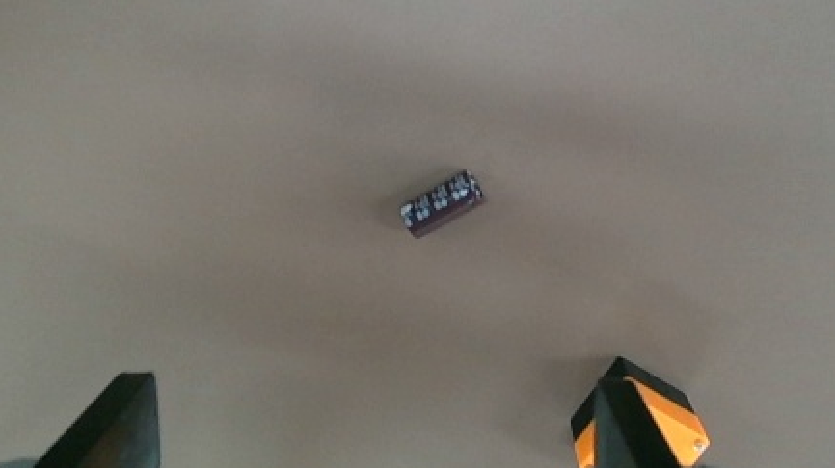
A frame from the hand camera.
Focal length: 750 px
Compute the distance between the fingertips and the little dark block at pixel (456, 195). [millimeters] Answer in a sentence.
It's 420 millimeters.

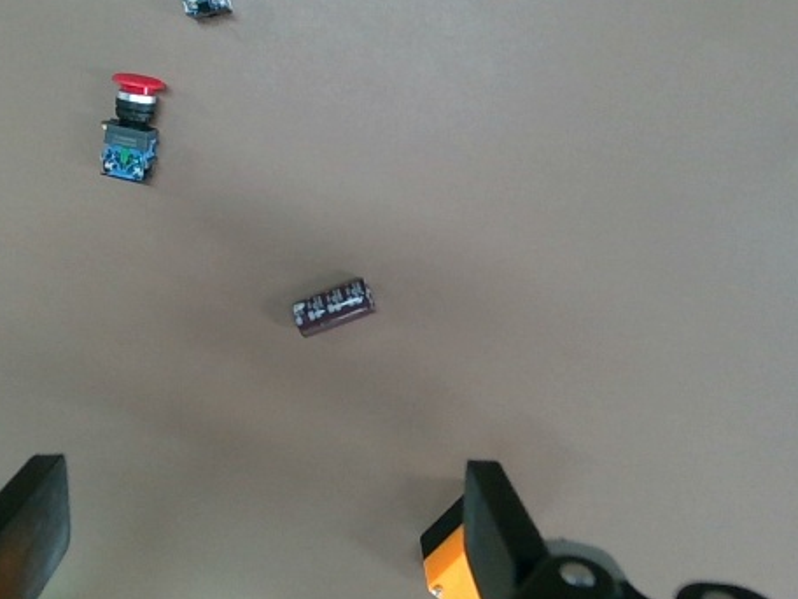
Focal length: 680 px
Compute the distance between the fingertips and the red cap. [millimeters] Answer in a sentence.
It's 392 millimeters.

